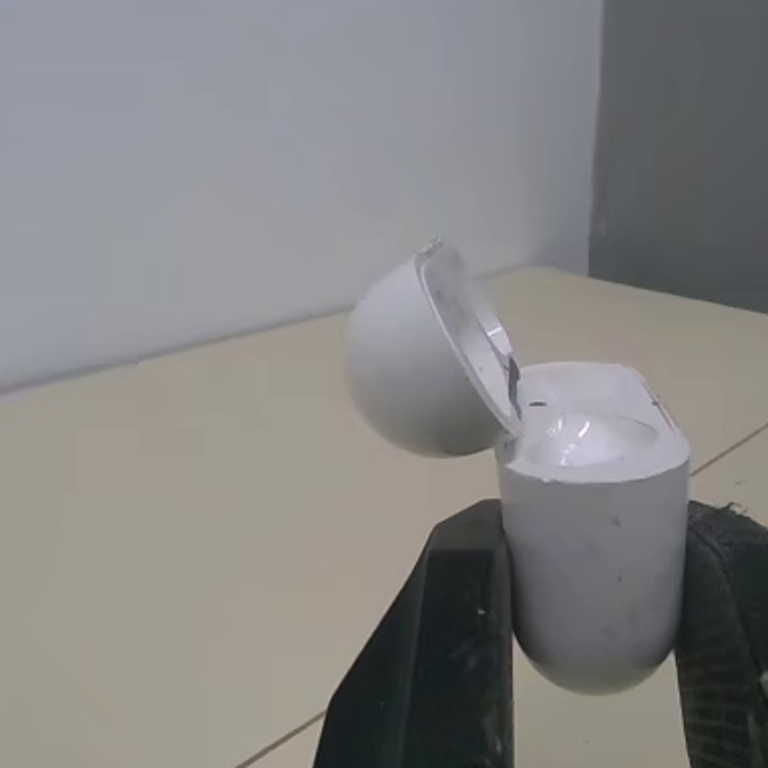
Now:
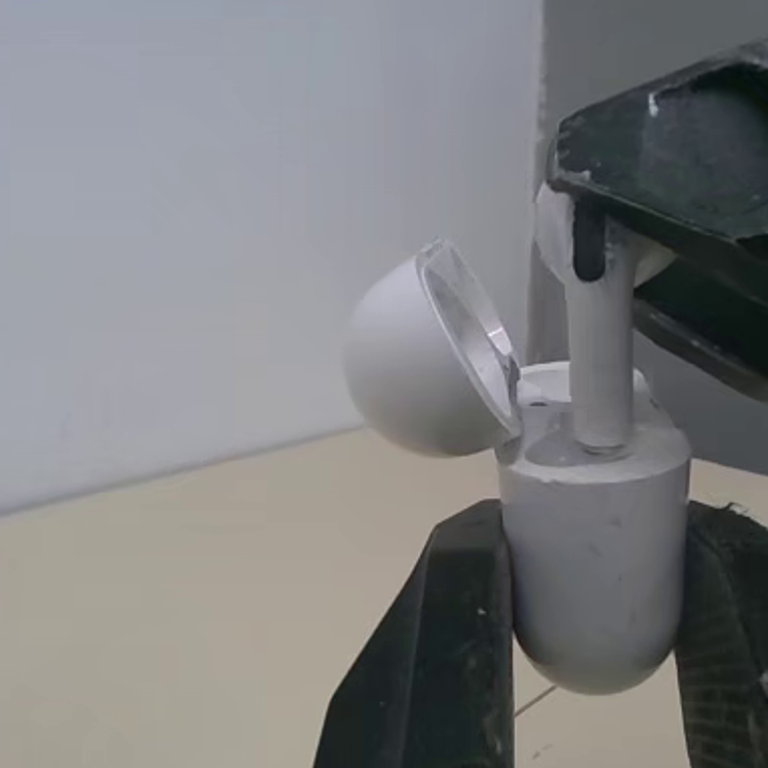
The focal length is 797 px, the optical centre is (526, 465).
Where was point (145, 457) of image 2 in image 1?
[246, 311]
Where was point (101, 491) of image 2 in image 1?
[209, 343]
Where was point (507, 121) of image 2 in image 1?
out of view
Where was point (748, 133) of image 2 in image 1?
out of view
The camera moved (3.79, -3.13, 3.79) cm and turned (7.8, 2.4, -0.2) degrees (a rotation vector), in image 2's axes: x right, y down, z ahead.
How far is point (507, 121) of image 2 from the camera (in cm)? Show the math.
In image 1: out of view, so can't triangulate
Estimated depth: about 80.3 cm
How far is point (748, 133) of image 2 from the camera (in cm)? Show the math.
In image 1: out of view, so can't triangulate
Estimated depth: about 6.8 cm
